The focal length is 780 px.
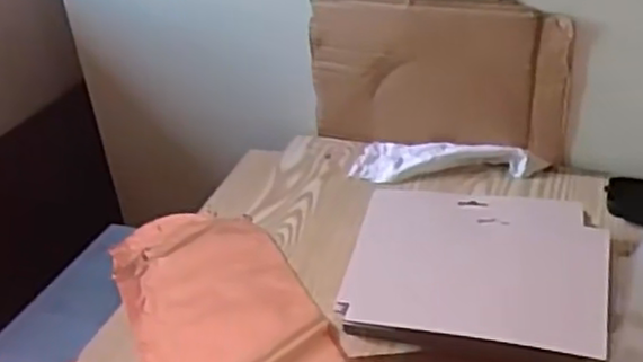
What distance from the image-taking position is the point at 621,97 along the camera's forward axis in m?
0.809

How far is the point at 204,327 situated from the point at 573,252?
0.327 m

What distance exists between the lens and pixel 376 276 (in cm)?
67.3

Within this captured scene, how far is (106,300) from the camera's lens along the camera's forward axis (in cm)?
81.2

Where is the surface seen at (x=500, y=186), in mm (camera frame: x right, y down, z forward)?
(189, 6, 838)

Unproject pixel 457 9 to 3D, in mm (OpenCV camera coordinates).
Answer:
(139, -176, 813)

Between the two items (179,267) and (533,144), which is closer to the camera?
(179,267)

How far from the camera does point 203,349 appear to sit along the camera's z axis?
2.169 ft

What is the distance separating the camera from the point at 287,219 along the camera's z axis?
2.706ft

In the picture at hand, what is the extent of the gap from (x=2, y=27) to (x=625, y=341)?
1.056 metres

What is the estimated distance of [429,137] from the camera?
3.048 feet

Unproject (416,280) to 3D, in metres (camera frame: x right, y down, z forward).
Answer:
(0.080, 0.085, 0.672)

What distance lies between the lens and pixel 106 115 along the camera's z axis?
115.7 cm

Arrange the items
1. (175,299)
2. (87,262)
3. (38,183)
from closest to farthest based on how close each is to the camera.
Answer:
(175,299), (87,262), (38,183)

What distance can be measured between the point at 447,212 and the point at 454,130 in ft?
0.640

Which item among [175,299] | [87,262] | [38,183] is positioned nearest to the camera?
[175,299]

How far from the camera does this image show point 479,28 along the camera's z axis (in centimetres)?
81.4

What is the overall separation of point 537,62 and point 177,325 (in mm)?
448

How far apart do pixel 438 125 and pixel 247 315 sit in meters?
0.350

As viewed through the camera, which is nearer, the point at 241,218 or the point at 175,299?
the point at 175,299

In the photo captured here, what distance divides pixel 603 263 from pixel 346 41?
0.379m

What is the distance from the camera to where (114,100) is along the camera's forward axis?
1.146 metres

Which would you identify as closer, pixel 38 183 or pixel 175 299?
pixel 175 299
